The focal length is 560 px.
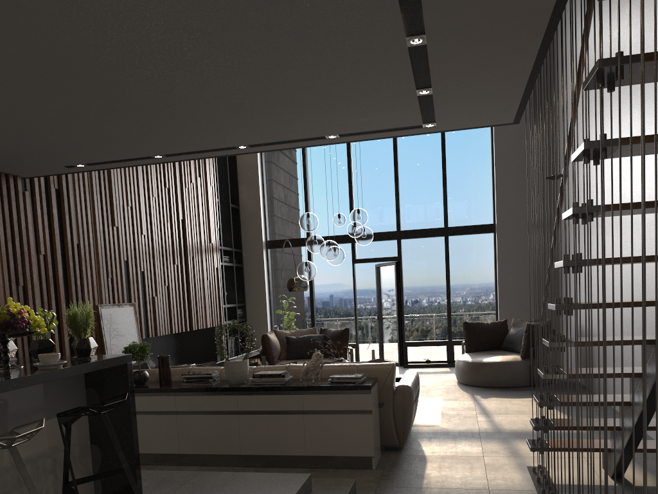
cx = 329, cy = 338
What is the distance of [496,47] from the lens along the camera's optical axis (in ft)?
9.37

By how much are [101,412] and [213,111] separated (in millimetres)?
2025

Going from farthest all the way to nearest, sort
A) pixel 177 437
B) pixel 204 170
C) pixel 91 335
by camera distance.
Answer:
pixel 204 170 > pixel 91 335 > pixel 177 437

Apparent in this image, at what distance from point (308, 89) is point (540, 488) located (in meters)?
3.06

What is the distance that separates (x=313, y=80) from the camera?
3.17m

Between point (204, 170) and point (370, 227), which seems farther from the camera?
point (370, 227)

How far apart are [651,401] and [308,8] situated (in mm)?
2780

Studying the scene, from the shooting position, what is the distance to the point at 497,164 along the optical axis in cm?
969

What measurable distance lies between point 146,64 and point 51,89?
0.67 meters

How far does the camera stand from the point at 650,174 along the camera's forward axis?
490 cm

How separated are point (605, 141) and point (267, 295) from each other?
29.5 feet

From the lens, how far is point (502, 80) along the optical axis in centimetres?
332

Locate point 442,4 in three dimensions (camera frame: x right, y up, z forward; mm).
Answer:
(482, 1417, 2390)

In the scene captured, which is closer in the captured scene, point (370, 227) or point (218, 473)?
point (218, 473)

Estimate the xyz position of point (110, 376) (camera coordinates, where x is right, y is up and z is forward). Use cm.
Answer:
(-130, -23, 335)

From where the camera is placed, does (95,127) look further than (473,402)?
No

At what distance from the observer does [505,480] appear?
418 centimetres

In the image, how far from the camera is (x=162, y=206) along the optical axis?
7.59 m

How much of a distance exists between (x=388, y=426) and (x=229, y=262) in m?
6.30

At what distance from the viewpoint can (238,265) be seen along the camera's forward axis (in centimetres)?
1059

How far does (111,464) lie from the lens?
11.2 ft

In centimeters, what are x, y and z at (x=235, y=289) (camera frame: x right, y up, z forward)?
(-173, 90, 1042)

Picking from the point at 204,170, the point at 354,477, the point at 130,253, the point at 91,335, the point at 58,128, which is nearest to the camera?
the point at 58,128
